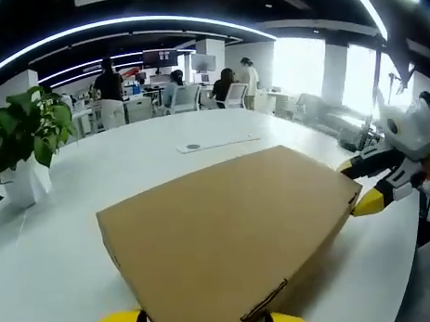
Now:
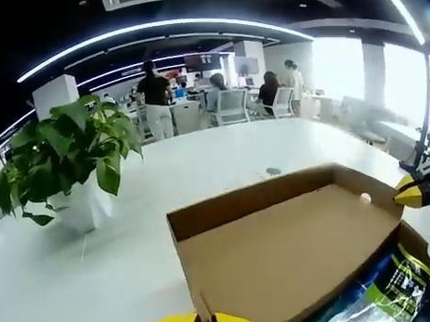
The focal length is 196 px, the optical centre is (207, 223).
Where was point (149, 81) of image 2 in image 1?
[105, 77]
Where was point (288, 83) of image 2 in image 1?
[243, 79]
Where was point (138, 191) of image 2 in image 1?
[75, 172]
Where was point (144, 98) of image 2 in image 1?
[100, 94]
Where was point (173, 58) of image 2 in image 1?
[133, 55]
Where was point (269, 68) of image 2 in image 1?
[228, 65]
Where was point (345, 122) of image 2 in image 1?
[299, 117]
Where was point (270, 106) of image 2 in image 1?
[222, 101]
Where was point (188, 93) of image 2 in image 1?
[145, 89]
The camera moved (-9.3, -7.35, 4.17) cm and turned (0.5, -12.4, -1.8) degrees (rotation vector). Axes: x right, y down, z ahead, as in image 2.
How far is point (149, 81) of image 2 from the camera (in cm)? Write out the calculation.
Same point in image 1: (105, 77)
Lens distortion: too large to triangulate
Depth ~ 190.2 cm
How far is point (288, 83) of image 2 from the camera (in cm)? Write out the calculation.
Same point in image 1: (243, 79)
Lens distortion: too large to triangulate
Depth ~ 238.1 cm
